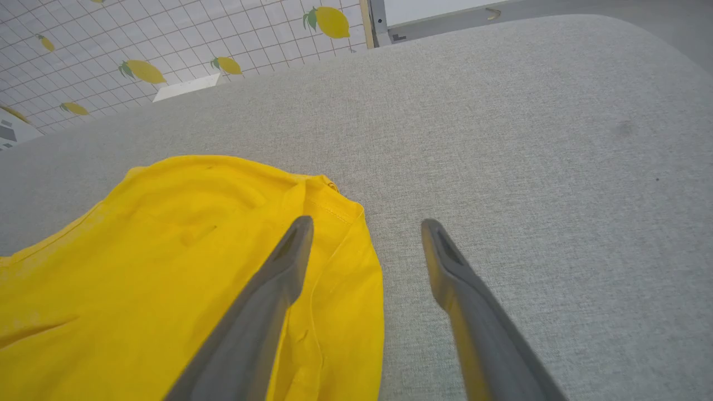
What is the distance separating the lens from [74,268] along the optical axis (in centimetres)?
19.9

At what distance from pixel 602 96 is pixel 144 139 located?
46.6 cm

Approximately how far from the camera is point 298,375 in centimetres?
14.0

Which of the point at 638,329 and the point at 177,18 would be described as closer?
the point at 638,329

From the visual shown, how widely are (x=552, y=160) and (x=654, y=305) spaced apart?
0.107 m

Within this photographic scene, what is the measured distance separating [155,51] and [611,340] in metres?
1.085

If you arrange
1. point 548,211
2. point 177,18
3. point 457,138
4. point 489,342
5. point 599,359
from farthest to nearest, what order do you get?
1. point 177,18
2. point 457,138
3. point 548,211
4. point 599,359
5. point 489,342

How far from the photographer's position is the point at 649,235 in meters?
0.165

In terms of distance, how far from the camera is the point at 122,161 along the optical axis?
290mm

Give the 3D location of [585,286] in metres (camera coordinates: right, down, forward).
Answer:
(0.131, 0.051, 0.155)

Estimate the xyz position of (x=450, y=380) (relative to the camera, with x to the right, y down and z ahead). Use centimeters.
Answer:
(4.9, 9.6, 14.3)

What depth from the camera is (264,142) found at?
26.3 cm

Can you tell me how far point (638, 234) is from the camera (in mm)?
166

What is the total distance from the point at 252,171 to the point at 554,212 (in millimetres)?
223

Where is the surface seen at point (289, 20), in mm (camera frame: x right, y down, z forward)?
(-186, -485, 734)

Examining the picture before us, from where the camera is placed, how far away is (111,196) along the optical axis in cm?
22.9

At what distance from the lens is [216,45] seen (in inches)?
30.43

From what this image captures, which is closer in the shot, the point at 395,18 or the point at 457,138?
the point at 457,138

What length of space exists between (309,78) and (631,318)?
0.348m

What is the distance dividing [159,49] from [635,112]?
104.0 cm

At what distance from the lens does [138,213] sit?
22.3cm

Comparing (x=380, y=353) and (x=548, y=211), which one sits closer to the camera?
(x=380, y=353)

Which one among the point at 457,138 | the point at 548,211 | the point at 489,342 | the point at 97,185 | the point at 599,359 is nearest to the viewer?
the point at 489,342
